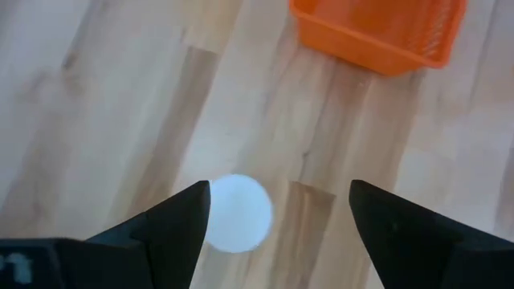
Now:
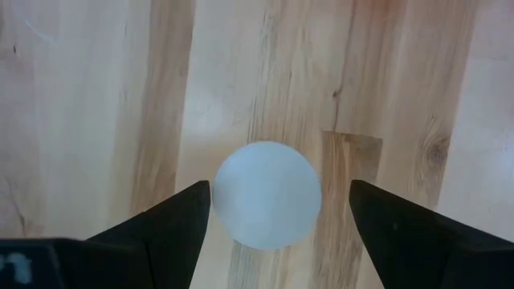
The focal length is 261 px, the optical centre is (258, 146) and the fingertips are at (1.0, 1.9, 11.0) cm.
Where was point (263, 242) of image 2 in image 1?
[227, 246]
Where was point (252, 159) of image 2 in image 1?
[231, 184]
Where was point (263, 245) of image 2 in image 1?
[227, 248]
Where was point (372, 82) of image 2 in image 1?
[333, 151]
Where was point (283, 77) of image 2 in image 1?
[268, 136]
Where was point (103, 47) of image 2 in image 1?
[141, 88]
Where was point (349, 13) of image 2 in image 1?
[323, 100]
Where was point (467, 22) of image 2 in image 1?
[407, 122]
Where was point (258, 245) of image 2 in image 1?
[225, 248]
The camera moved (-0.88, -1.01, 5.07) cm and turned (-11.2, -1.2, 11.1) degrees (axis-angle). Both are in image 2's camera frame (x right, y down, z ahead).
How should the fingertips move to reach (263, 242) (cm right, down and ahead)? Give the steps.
In image 1: (227, 246)
Lens distortion: small
With the camera's turn undone = (227, 246) rotated by (11.2, 1.2, -11.1) degrees = (248, 194)
Parallax in y = 194 - 242 = -48 px
Pixels from centre = 194 - 146 = 48 px
Depth = (focal length * move down - pixels from centre * move ahead) / parallax = (261 * (-1.01) - 48 * 5.07) / (-48) = (-263.61 - 243.36) / (-48) = -506.97 / (-48) = 10.6 cm
Right of the camera = (x - centre x) * depth / focal length = (263 - 258) * 10.6 / 261 = 0.2 cm
Down from the camera = (y - centre y) * depth / focal length = (242 - 146) * 10.6 / 261 = 3.9 cm
Offset = (right, down, depth) - fingertips = (0.2, 3.9, 10.6) - (1.0, 1.9, 11.0) = (-0.8, 2.0, -0.4) cm
Would the fingertips close on that exact spot? maybe
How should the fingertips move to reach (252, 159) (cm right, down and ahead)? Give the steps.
In image 1: (231, 184)
Lens distortion: small
With the camera's turn undone = (231, 184) rotated by (11.2, 1.2, -11.1) degrees = (240, 137)
Parallax in y = 137 - 159 = -22 px
Pixels from centre = 137 - 146 = -9 px
Depth = (focal length * move down - pixels from centre * move ahead) / parallax = (261 * (-1.01) - (-9) * 5.07) / (-22) = (-263.61 - (-45.63)) / (-22) = -217.98 / (-22) = 9.9 cm
Right of the camera = (x - centre x) * depth / focal length = (252 - 258) * 9.9 / 261 = -0.2 cm
Down from the camera = (y - centre y) * depth / focal length = (159 - 146) * 9.9 / 261 = 0.5 cm
Offset = (right, down, depth) - fingertips = (-0.2, 0.5, 9.9) - (1.0, 1.9, 11.0) = (-1.2, -1.4, -1.1) cm
Would the fingertips close on that exact spot? maybe
